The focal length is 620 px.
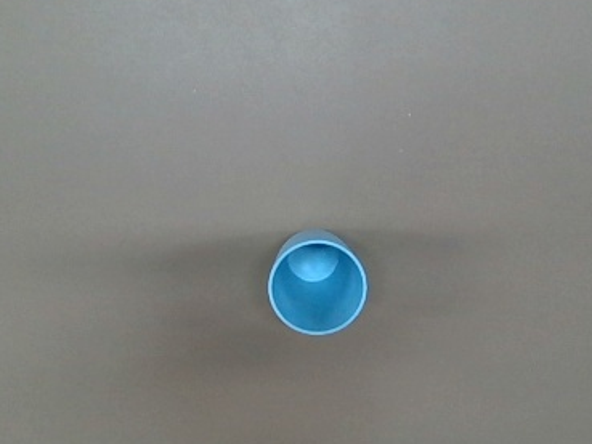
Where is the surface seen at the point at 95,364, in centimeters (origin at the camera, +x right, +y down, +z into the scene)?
(-19.9, 14.2, 61.2)

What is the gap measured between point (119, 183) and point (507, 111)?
36.3cm

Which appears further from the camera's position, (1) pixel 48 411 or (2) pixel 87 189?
(1) pixel 48 411

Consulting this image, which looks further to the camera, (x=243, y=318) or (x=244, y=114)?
(x=243, y=318)

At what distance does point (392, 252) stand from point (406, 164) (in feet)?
0.280

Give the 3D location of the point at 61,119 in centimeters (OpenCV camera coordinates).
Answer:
(-21.1, -9.2, 56.3)

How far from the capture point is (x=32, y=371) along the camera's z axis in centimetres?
61.2

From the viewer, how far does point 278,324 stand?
608mm

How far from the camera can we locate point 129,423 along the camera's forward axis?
626 mm

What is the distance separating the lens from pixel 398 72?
22.09 inches

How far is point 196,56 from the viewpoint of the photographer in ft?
1.819

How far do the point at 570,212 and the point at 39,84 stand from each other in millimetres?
505

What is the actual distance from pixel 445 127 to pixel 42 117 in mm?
365

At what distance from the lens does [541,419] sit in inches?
24.95

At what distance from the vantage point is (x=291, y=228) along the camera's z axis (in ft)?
1.932

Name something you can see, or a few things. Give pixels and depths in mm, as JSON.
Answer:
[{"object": "blue cup", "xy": [318, 286], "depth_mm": 582}]

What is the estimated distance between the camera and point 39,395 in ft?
2.025
